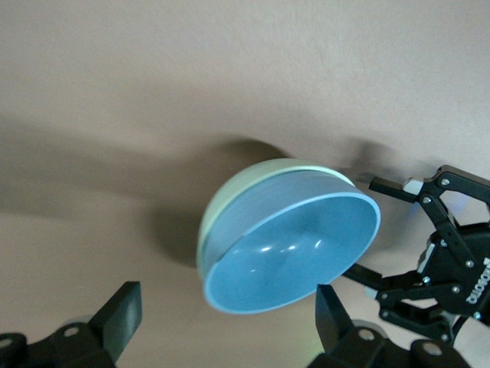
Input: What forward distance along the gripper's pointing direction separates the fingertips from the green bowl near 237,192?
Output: 34 mm.
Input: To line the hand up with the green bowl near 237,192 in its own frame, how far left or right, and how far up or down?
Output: 4 mm right, 56 mm up.
